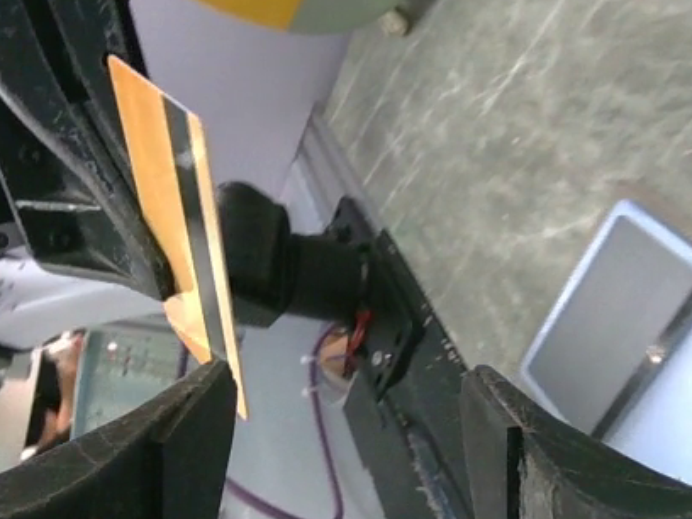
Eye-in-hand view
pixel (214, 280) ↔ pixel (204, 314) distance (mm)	19
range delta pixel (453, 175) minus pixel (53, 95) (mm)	235
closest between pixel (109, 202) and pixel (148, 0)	pixel (109, 202)
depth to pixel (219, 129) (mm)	751
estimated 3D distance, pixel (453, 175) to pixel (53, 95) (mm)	283
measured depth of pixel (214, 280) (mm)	155
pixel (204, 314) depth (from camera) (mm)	171
